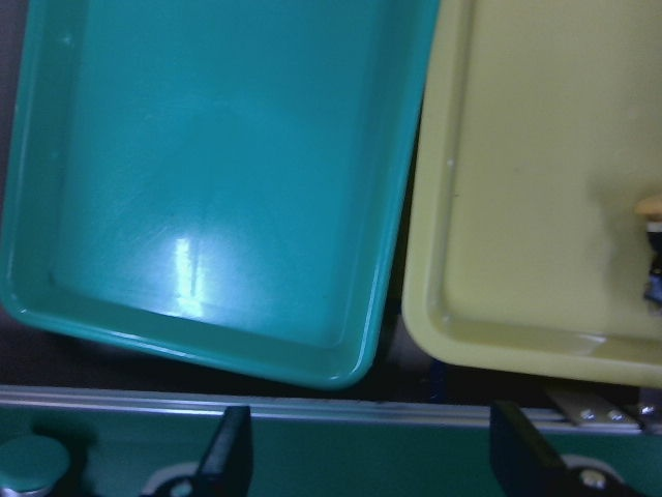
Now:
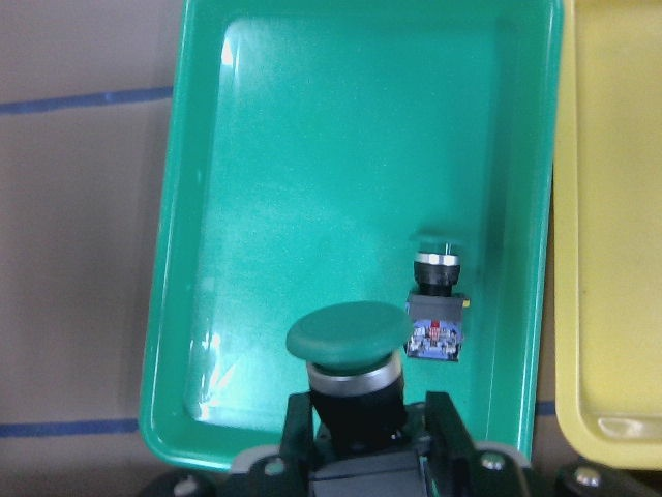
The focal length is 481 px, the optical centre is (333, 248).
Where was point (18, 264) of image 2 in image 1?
out of view
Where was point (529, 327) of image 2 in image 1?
[385, 221]
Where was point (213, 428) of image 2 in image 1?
[77, 298]
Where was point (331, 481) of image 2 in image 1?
moved
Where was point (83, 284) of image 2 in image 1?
out of view
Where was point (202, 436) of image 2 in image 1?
[63, 304]
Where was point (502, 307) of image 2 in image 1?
[368, 200]
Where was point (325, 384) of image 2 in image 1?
moved
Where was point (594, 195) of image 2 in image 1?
[479, 92]
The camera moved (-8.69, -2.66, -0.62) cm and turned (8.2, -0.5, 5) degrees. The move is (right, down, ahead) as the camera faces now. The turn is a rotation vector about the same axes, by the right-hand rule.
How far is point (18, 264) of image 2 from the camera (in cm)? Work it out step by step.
In image 1: out of view, so can't triangulate
Estimated depth ≈ 35.7 cm
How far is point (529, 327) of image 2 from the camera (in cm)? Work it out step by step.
In image 1: (385, 221)
Lens distortion: small
Corrected for the turn = (385, 221) rotated by (-8.2, 0.5, -5) degrees = (390, 285)
Parallax in x = 390 - 529 = -139 px
Pixels from centre = 390 - 333 = 57 px
Depth = (focal length × move right - pixels from centre × move ahead) / parallax = (481 × (-8.69) - 57 × (-0.62)) / (-139) = (-4179.89 - (-35.34)) / (-139) = -4144.55 / (-139) = 29.8 cm
